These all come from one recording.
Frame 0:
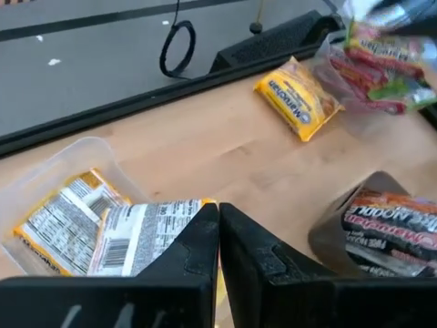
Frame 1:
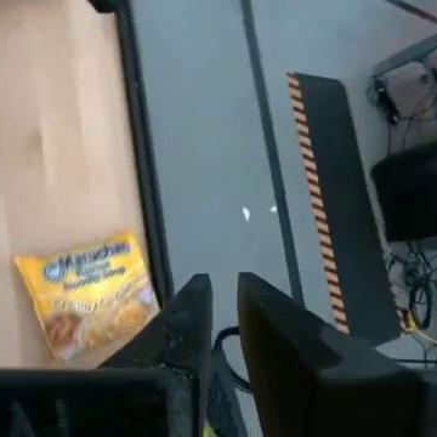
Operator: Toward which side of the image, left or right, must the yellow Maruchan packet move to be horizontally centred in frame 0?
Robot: Left
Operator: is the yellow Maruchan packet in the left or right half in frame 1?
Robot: Left
